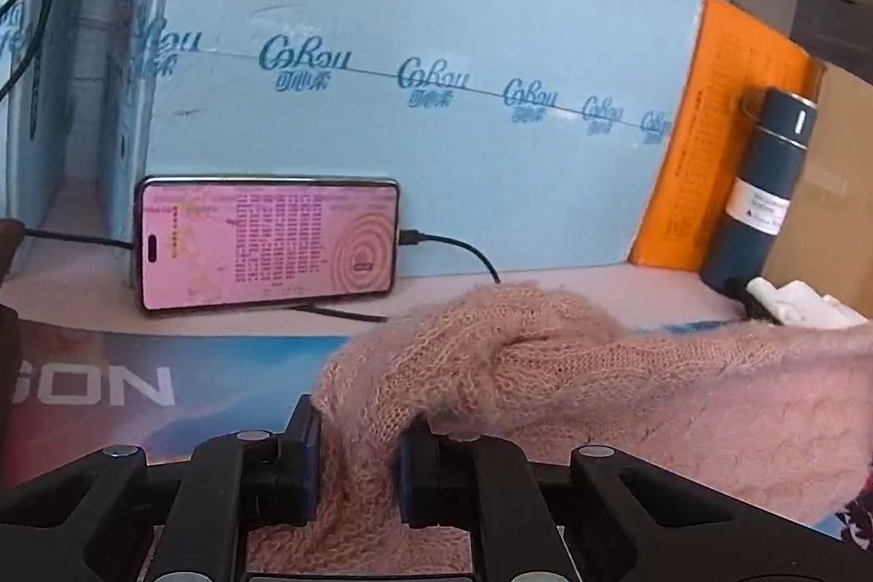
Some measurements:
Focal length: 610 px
<question>Reply with right or left: which side of the smartphone is the light-blue Cobou box seen at (403, 57) on in the image?</question>
<answer>right</answer>
<question>From this view, does the smartphone appear narrower than 10 cm?</question>
<answer>Yes</answer>
<question>Assuming the smartphone stays put, should the light-blue Cobou box seen at (403, 57) be carried down or up in the picture to reach it?</question>
<answer>down</answer>
